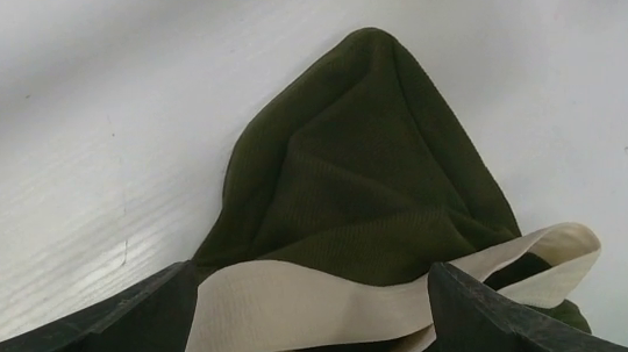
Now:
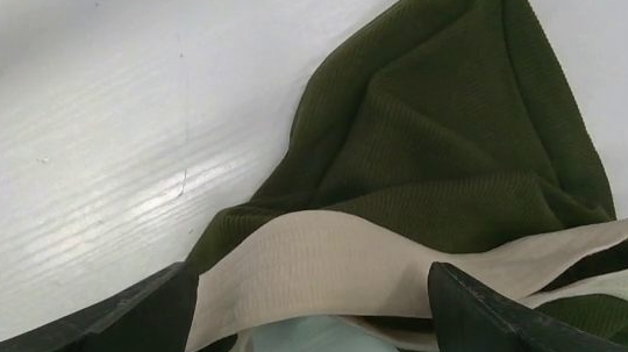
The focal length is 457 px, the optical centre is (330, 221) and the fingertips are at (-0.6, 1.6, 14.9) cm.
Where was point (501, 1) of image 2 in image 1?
[394, 63]
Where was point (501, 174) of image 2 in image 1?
[415, 211]
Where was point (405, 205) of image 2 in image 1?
[333, 247]
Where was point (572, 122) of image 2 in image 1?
[471, 159]
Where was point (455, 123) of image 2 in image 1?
[369, 170]
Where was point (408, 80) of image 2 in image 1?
[323, 138]
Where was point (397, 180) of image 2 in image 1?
[323, 226]
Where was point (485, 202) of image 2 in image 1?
[404, 237]
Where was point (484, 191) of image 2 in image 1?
[402, 227]
